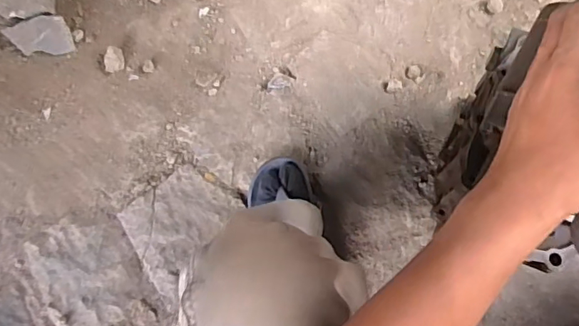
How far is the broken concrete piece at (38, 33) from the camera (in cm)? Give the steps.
Opposite edges: (2, 36), (72, 36)
Physical size ≈ 12.3 cm
Apparent size = 72 - 2 = 70 px
Focal length ≈ 490 px
Depth = focal length × physical size / apparent size = 490 × 12.3 / 70 = 86.1 cm
